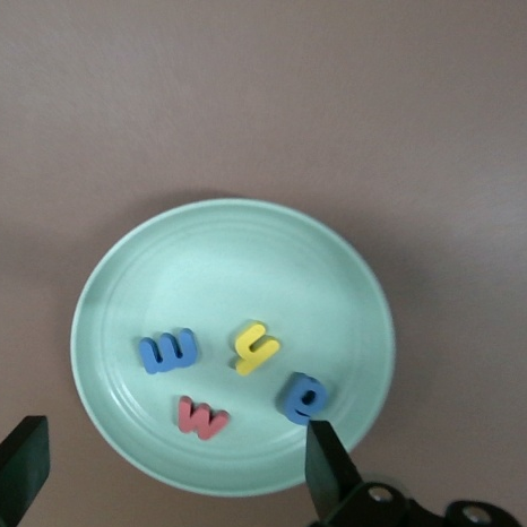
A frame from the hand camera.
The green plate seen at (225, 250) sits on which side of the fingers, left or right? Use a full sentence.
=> Compared with the jaws, the green plate is off to the right.
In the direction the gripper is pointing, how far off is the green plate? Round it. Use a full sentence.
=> The gripper's remaining advance to be level with the green plate is 0.12 m.
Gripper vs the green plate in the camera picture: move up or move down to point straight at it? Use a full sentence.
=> Seen from the hand camera, aiming at the green plate calls for a shift up.
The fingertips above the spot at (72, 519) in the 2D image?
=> Yes.
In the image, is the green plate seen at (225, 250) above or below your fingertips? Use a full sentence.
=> The green plate seen at (225, 250) appears above the fingertips in the image.
